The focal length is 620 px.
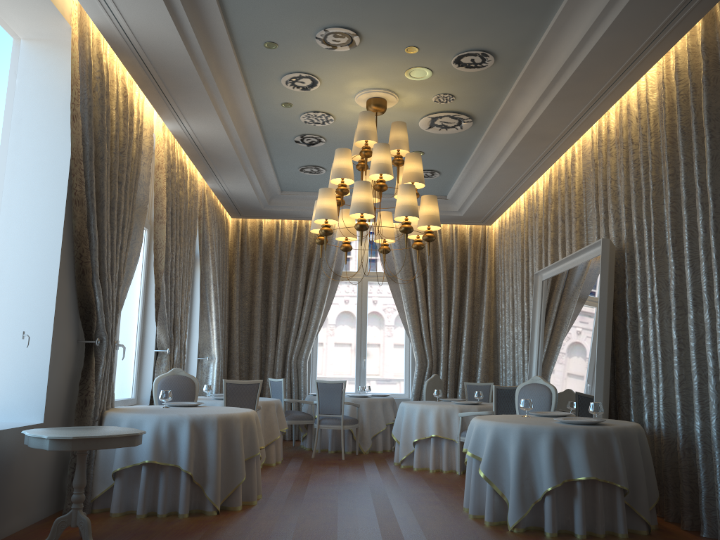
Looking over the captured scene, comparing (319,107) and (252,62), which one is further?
(319,107)

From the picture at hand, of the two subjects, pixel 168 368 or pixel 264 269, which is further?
pixel 264 269

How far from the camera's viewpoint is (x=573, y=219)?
783cm

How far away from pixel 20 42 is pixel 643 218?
19.6 ft

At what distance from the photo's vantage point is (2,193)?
5273 mm

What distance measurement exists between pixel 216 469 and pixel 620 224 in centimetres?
478

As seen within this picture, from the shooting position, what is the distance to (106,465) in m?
5.35

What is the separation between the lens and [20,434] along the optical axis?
463 centimetres

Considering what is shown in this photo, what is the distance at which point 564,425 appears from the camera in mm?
5078

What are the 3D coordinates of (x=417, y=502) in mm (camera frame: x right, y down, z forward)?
(551, 2234, 5995)

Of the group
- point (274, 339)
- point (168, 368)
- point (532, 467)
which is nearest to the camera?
point (532, 467)

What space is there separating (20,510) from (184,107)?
4.25 m

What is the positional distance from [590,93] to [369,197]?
8.15ft

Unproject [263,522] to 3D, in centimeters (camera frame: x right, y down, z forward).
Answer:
(-79, 205, 508)

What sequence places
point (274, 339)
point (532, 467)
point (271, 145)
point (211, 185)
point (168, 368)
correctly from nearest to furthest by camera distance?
point (532, 467)
point (168, 368)
point (271, 145)
point (211, 185)
point (274, 339)

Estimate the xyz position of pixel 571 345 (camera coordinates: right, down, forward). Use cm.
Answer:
(241, 86, 708)

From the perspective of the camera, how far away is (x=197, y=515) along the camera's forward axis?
525 cm

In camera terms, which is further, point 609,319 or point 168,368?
point 168,368

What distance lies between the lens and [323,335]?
60.2ft

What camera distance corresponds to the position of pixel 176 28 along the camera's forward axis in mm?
5279

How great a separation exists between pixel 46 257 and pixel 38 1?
2.04 meters

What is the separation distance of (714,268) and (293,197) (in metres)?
7.45

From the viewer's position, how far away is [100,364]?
557 centimetres
